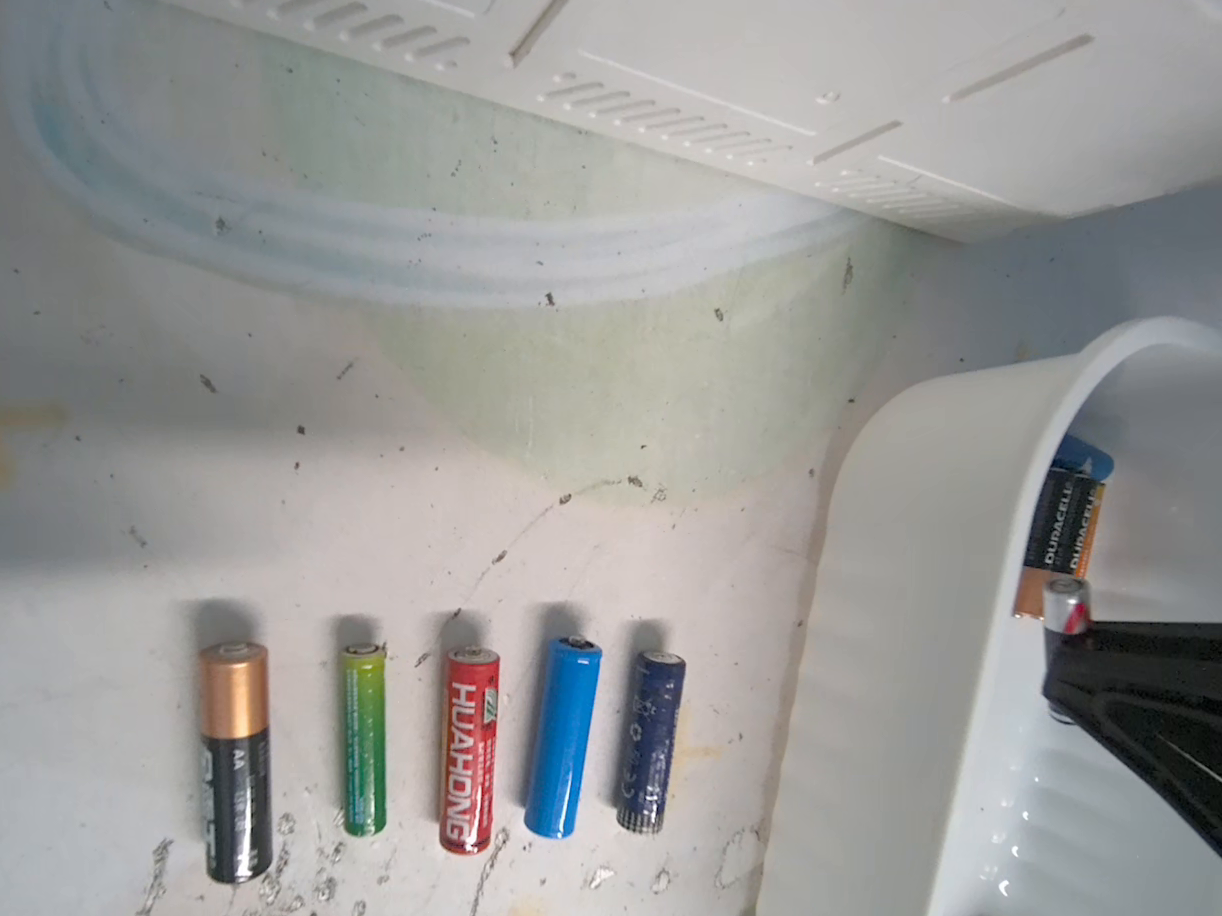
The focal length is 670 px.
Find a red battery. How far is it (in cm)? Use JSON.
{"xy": [470, 708], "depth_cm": 16.2}
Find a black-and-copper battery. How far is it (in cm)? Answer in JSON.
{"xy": [237, 800], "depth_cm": 14.4}
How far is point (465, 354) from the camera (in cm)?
15.8
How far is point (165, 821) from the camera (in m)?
0.15
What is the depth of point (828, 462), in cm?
20.6
